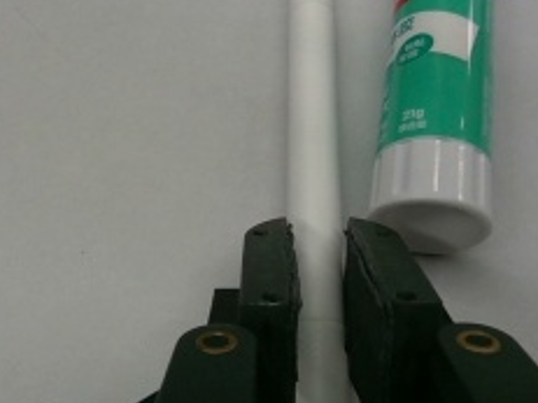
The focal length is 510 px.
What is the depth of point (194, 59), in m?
0.15
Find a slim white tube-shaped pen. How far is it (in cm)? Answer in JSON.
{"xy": [320, 392], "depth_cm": 8.1}
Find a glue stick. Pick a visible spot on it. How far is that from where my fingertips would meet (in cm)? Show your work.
Where the fingertips would meet: pixel (314, 257), depth ≈ 11.2 cm
Glue stick: pixel (429, 192), depth ≈ 9.7 cm
Ahead = object depth - fingertip depth = 9.7 - 11.2 = -1.5 cm
Right of the fingertips ≈ 2.1 cm
Down from the fingertips ≈ -1.3 cm
Straight-line distance = √(ahead² + right² + down²) = √((-1.5)² + 2.1² + (-1.3)²) = 2.9 cm
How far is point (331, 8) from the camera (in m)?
0.15
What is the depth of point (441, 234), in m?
0.11
